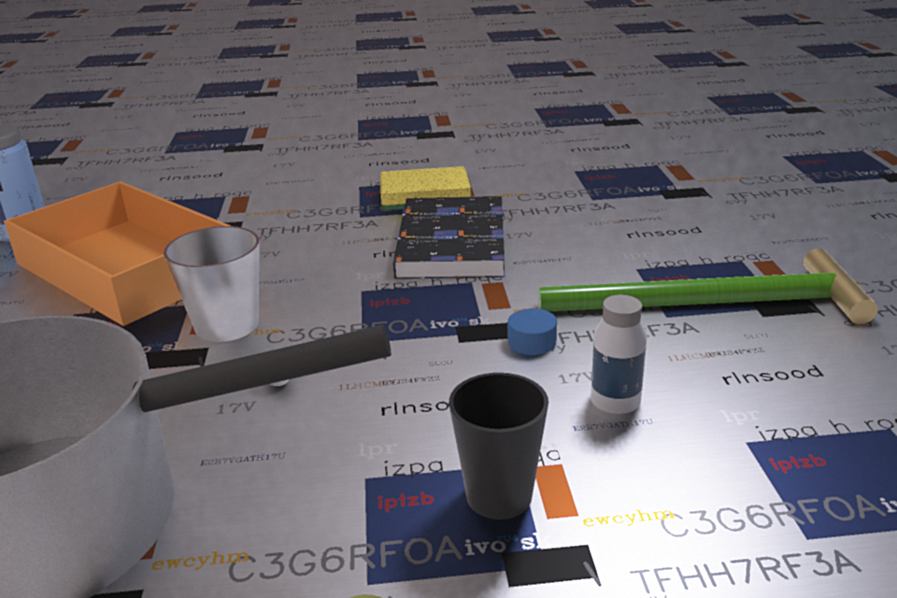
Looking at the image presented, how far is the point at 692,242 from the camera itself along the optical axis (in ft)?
3.222

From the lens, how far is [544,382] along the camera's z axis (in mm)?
752

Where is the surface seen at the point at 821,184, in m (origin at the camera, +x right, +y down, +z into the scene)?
(0.486, -0.149, 1.116)

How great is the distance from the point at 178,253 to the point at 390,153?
20.08 inches

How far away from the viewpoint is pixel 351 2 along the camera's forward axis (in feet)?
7.712

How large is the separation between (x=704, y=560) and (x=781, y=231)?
54.5 cm

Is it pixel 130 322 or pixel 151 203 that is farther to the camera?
pixel 151 203

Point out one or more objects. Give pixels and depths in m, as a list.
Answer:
- book [450, 238]: 0.965 m

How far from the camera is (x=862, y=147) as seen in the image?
122.9cm

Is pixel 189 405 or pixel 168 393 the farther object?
pixel 189 405

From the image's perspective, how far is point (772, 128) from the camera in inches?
51.74

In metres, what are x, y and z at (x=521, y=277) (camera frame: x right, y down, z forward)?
(0.079, -0.023, 0.922)

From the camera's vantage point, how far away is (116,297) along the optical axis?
849 mm

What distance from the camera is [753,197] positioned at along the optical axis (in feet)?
3.566

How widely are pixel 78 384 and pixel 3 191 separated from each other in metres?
0.458

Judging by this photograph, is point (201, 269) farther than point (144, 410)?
Yes

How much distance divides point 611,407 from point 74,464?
16.07 inches

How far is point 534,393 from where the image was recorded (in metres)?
0.603
